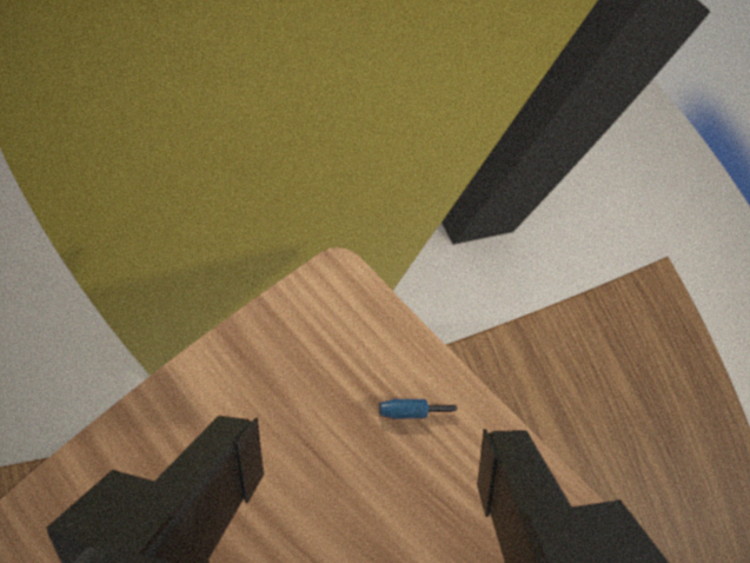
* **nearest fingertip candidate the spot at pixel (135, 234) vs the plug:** The plug.
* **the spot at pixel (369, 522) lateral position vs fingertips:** Left 0.6 centimeters.
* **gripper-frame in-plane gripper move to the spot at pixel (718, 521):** Right 27.3 centimeters, then down 16.1 centimeters.
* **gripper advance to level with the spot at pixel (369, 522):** 4.3 centimeters.
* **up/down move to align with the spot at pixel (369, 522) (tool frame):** Down 6.4 centimeters.
